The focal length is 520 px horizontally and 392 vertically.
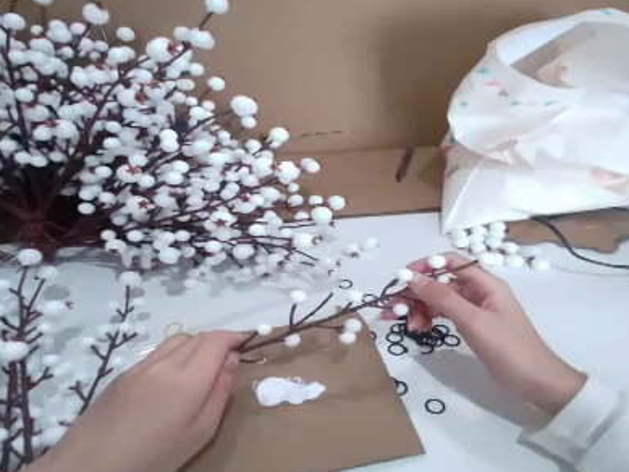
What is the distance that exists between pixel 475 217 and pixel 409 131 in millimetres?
213

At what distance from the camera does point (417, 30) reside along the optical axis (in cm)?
57.3

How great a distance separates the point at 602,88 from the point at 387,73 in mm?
236

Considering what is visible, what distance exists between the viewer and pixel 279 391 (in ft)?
1.132

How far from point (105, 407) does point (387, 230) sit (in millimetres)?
322

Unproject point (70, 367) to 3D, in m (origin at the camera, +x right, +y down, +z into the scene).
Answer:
(-0.168, 0.122, 0.373)

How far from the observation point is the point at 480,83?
1.445 ft

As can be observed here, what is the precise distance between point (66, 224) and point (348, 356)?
0.288m

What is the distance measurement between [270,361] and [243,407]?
0.047 metres

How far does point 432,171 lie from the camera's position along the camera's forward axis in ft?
2.030

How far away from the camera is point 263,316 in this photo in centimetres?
41.6

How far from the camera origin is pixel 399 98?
62.0 centimetres

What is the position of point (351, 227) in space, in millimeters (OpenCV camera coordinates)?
(39, -11, 520)

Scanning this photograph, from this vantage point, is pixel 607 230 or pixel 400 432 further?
pixel 607 230

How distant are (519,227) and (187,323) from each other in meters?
0.338

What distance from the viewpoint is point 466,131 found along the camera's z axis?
1.664 feet

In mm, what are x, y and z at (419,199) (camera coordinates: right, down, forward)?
(119, -53, 575)

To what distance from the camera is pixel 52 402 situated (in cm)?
35.6

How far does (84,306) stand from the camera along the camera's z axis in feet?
1.464
